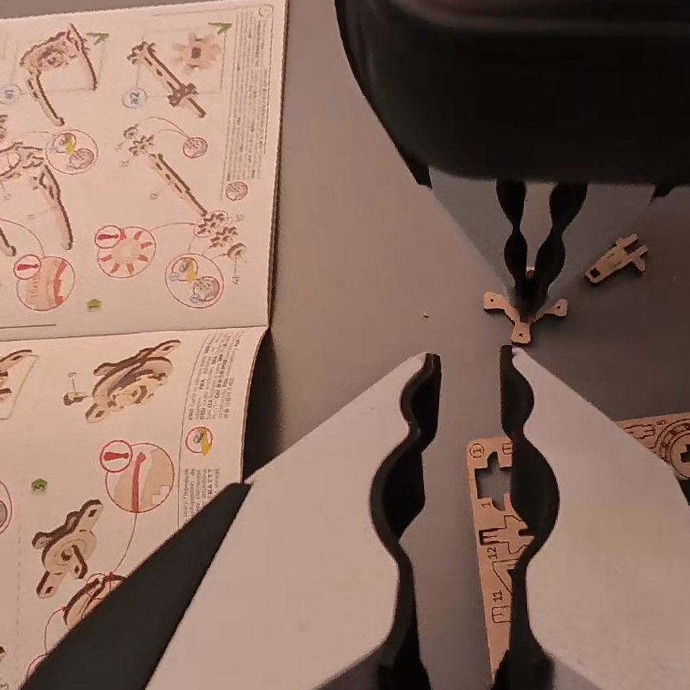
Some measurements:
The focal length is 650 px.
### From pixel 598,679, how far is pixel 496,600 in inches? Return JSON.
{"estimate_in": 5.4}

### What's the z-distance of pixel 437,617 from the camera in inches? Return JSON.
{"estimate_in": 7.6}

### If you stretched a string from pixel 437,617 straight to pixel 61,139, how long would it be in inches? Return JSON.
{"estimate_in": 9.5}

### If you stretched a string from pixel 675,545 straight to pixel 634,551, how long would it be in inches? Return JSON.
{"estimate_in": 0.2}

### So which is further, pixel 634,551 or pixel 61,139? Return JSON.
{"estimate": "pixel 61,139"}

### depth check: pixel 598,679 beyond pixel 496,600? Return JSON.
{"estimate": false}

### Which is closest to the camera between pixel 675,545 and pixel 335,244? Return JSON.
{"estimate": "pixel 675,545"}

